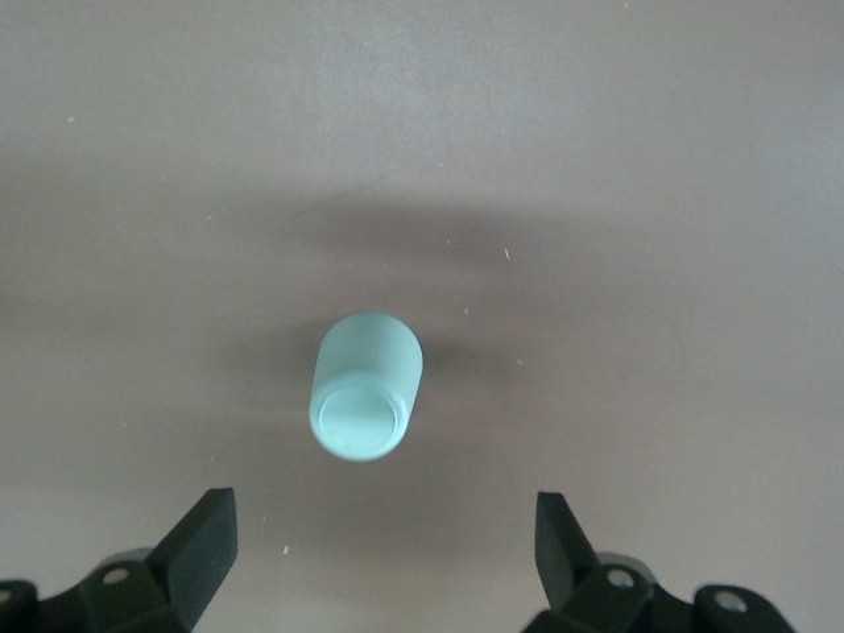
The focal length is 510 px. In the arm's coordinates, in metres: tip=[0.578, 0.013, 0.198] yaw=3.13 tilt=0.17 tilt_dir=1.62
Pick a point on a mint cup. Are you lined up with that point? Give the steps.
Mint cup: pixel (367, 375)
Where the gripper would land: (403, 325)
Error right in the image ≈ -0.019 m
Error up in the image ≈ -0.007 m
Image right, in the arm's axes = (cos(yaw), sin(yaw)) = (cos(3.13), sin(3.13)) = (-1.000, 0.012)
Image up, in the arm's axes = (-sin(yaw), cos(yaw)) = (-0.012, -1.000)
Move = error right * image right + error up * image up = -0.019 * (-1.000, 0.012) + (-0.007) * (-0.012, -1.000) = (0.019, 0.007) m
Goal = tip + move = (0.578, 0.013) + (0.019, 0.007) = (0.597, 0.020) m
Distance to move = sqrt(0.019^2 + 0.007^2) = 0.02025 m
Lined up (within 0.02 m)? 0.02025 >= 0.02, so no
